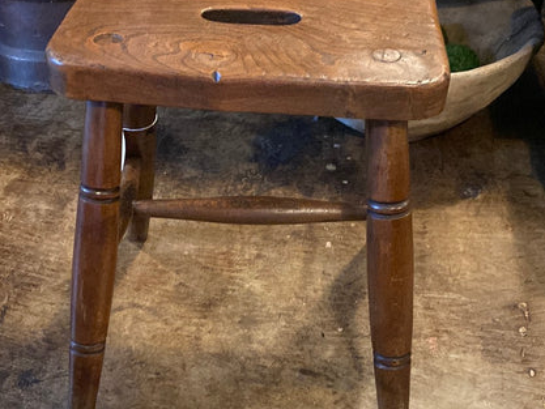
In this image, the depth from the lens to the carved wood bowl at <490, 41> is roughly one hundred fifty-five centimetres.
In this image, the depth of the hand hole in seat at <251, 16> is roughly one hundred seventeen centimetres.
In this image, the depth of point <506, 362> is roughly one hundred twenty-two centimetres.
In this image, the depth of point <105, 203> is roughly one hundred seven centimetres.
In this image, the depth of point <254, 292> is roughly one hundred thirty-one centimetres.
